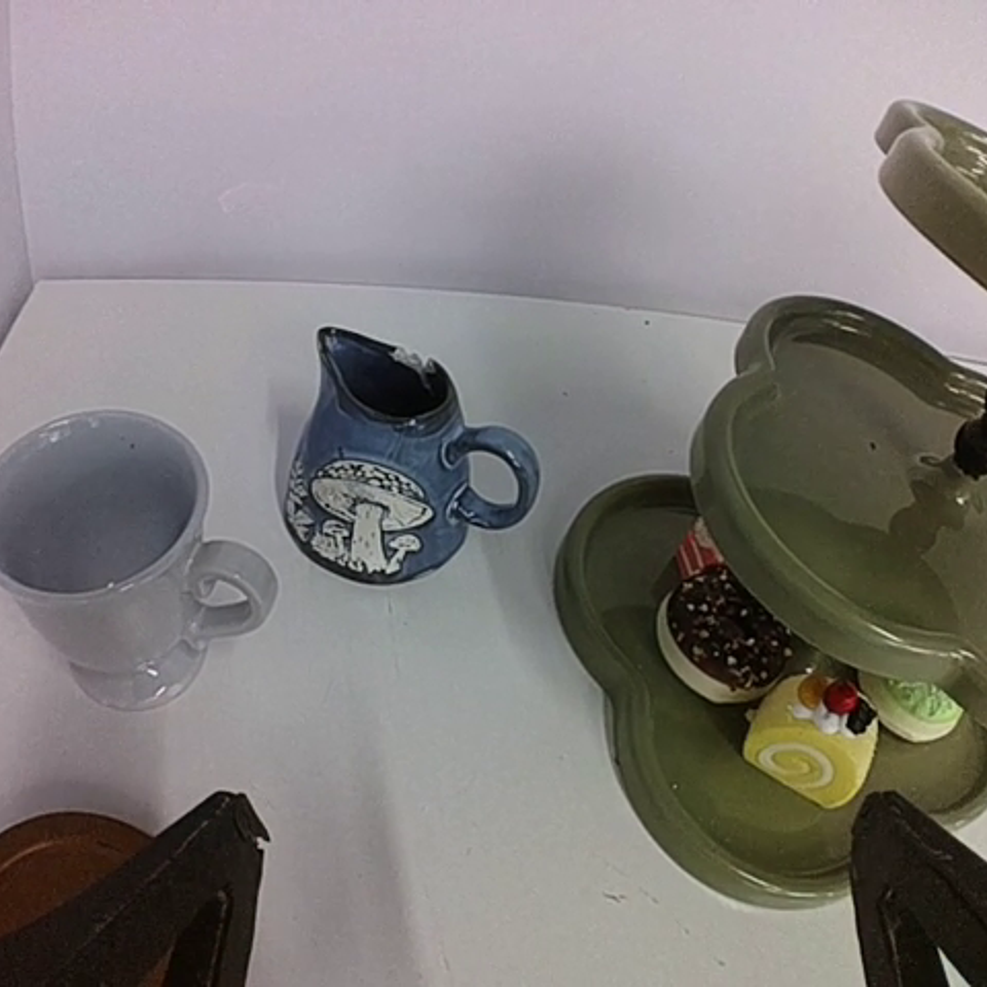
**Question:** If the green cake near (920, 706) tows the chocolate round cake near (724, 636) behind it, which way is the pair heading in the image, left or right? Return JSON.
**Answer:** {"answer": "right"}

**Question:** To bring the chocolate round cake near (724, 636) within the gripper's grasp, should the gripper travel toward the camera image's left side? Return JSON.
**Answer:** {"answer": "no"}

